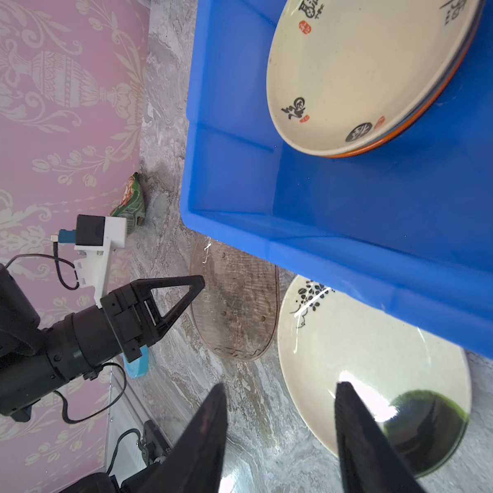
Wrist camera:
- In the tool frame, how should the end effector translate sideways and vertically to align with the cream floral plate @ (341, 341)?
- Right 0.054 metres; down 0.089 metres
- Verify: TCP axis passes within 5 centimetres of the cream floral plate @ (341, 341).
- No
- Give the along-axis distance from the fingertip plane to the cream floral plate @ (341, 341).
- 0.110 metres
